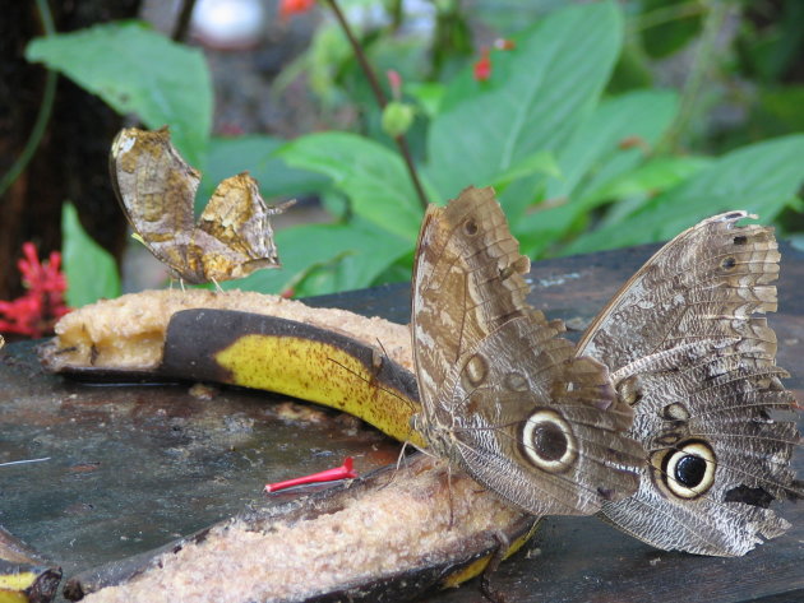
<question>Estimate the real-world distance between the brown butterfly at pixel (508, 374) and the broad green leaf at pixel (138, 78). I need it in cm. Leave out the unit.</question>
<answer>33.8</answer>
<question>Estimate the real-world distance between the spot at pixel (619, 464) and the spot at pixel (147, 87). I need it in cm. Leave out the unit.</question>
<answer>35.7</answer>
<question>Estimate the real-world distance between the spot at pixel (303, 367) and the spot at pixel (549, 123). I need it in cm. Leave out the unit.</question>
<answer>29.6</answer>
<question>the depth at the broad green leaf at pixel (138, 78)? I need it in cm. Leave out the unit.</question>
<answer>72.6</answer>
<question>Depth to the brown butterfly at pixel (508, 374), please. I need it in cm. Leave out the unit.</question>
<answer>44.2</answer>
